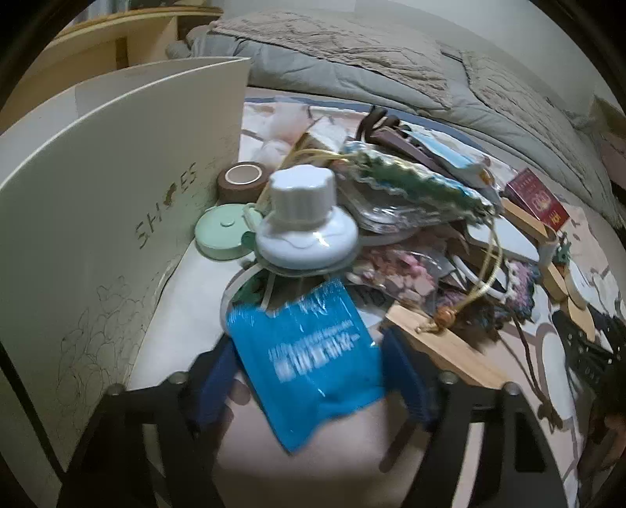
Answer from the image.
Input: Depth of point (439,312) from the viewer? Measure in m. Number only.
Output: 0.112
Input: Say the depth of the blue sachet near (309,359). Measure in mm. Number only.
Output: 98
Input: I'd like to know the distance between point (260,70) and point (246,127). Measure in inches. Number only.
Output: 14.1
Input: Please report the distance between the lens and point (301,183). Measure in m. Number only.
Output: 0.095
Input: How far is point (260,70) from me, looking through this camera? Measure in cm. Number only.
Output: 43.6
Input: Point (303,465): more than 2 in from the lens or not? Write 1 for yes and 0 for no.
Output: 1
